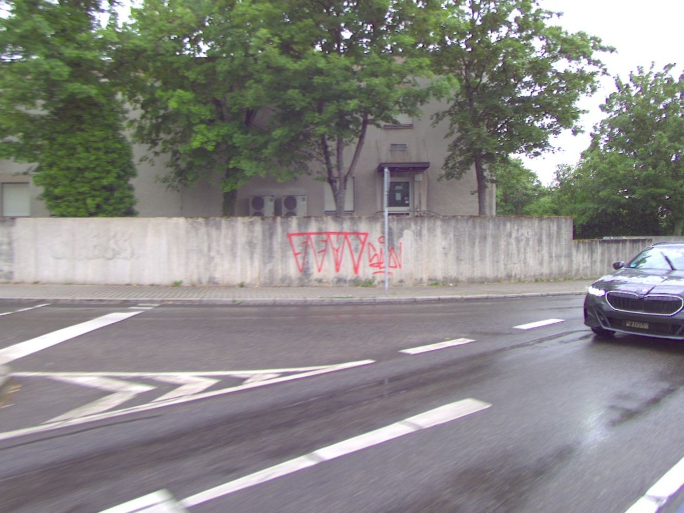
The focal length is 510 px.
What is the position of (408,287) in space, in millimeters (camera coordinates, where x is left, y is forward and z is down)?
(-1865, 14598, 854)

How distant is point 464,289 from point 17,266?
12200 mm

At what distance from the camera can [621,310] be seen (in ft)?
24.5

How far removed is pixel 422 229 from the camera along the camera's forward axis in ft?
50.1

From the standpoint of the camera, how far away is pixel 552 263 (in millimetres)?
17897

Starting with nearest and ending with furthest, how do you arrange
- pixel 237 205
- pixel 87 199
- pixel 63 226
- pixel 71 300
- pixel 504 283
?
pixel 71 300 < pixel 63 226 < pixel 87 199 < pixel 504 283 < pixel 237 205

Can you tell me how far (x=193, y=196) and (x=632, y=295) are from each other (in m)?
18.4

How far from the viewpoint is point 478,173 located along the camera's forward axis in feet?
62.8

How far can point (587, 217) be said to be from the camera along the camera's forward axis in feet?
131

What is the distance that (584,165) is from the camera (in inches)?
1425

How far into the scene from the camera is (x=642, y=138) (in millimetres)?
34765

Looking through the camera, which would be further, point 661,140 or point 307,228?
point 661,140

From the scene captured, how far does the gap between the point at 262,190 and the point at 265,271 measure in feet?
29.1

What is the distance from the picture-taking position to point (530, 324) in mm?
9181

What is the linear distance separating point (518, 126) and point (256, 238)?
361 inches

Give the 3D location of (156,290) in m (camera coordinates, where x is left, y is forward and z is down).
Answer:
(4.75, 12.73, 0.84)

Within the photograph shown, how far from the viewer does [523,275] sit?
17.2 m

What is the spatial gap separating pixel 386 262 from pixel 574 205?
33.2 meters

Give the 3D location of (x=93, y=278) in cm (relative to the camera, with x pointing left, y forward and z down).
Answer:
(677, 1343, 58)

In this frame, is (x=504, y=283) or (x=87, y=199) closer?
(x=87, y=199)

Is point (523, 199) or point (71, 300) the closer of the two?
point (71, 300)

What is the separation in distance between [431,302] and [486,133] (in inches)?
319

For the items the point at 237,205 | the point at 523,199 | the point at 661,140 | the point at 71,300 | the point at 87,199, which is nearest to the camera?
the point at 71,300
